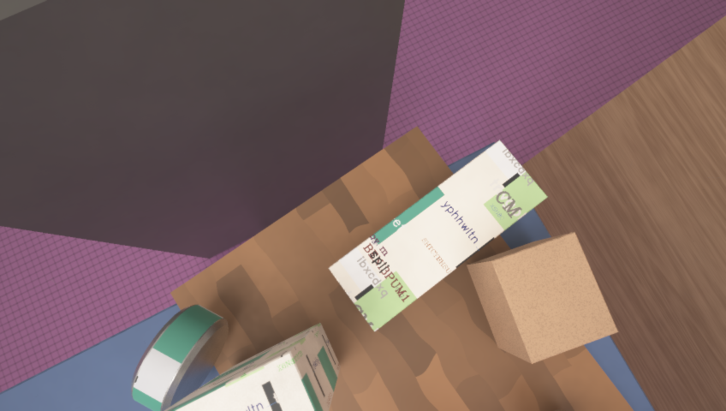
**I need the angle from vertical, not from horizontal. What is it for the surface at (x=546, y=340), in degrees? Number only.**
90

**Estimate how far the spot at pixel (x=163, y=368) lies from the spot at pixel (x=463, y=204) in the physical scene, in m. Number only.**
0.272

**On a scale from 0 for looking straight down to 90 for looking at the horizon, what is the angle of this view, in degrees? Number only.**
10

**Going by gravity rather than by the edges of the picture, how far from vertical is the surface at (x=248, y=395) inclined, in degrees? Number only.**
90

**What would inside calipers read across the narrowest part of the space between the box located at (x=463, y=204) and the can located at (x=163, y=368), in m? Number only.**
0.099

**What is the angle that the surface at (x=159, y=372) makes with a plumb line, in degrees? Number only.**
85

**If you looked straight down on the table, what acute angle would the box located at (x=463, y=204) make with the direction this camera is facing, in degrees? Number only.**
53

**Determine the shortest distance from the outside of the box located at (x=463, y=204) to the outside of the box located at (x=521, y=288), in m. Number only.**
0.009

